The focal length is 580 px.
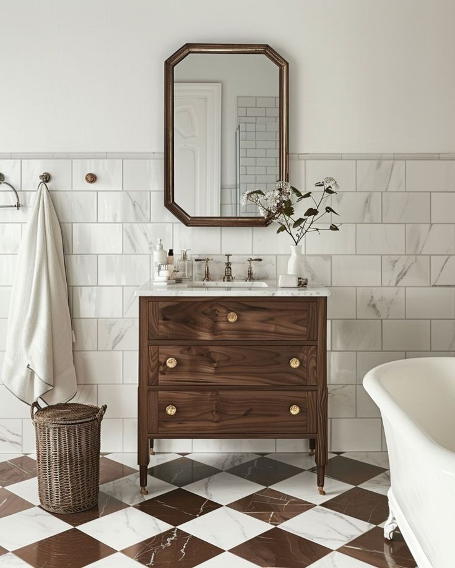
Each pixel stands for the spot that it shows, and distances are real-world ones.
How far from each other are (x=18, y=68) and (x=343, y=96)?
1698 mm

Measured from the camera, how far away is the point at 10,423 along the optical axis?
10.2 ft

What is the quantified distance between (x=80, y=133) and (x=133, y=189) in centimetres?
40

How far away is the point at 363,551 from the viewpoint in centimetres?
211

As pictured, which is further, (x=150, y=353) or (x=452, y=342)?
(x=452, y=342)

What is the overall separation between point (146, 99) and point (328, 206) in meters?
1.10

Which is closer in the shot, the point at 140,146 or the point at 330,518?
the point at 330,518

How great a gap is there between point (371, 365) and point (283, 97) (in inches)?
58.7

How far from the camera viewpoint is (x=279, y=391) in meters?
2.56

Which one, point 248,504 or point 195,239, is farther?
point 195,239

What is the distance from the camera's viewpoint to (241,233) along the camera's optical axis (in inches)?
122

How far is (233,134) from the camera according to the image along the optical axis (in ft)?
9.87

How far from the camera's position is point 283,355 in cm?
255

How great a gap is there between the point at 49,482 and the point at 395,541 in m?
1.41

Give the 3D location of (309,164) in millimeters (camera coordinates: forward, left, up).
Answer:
(3072, -431, 629)

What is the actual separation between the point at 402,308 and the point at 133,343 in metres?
1.45

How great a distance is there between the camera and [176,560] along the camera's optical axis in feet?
6.73

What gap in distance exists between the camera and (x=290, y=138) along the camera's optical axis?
121 inches

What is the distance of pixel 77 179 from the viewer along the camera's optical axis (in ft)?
10.0

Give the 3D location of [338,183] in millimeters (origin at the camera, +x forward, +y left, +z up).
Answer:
(3076, -586, 532)

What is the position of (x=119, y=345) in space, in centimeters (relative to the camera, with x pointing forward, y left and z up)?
(312, 58, -33)
